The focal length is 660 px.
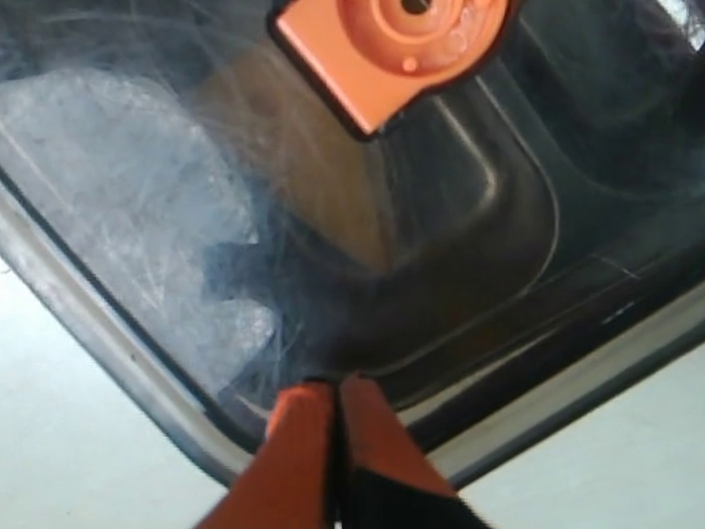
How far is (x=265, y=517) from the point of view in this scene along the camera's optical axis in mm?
74

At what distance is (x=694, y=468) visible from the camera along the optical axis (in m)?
0.210

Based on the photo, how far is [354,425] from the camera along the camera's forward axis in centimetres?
9.7

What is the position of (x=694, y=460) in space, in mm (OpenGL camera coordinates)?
(105, -60, -209)

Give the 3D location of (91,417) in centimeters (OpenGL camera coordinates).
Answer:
(-9.4, -5.5, -23.7)

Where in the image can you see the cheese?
[293,150]

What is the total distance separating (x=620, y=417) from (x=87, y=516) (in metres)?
0.193

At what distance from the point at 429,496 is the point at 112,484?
199 millimetres

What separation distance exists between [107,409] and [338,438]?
0.163m

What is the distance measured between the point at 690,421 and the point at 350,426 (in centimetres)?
15.2

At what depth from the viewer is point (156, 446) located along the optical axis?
0.776ft

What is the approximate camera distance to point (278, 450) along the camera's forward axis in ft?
0.295

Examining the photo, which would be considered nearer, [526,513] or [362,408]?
[362,408]

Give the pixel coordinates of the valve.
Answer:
[398, 18]

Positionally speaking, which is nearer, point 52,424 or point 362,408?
point 362,408

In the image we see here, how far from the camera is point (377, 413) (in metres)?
0.100

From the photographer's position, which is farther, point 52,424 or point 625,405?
point 52,424

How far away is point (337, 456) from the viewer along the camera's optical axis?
100 mm

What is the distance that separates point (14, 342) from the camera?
232 mm
